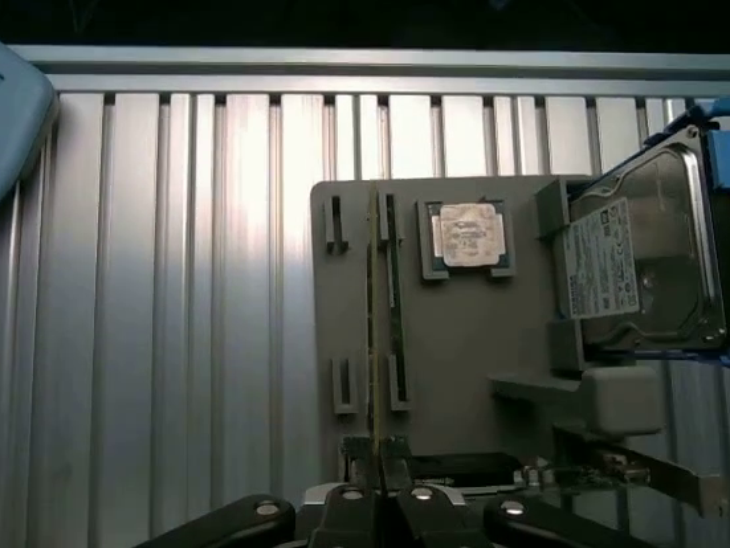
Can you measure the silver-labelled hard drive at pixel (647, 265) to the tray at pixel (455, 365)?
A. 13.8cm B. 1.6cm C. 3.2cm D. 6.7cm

A

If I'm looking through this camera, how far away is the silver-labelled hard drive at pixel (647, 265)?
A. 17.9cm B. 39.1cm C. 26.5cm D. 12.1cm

C

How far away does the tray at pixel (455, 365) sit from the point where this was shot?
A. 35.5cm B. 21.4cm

A

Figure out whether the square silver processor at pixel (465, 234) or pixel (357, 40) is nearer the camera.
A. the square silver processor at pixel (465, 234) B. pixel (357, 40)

A

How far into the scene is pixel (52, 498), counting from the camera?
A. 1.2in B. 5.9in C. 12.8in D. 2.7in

C

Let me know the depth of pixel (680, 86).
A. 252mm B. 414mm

B

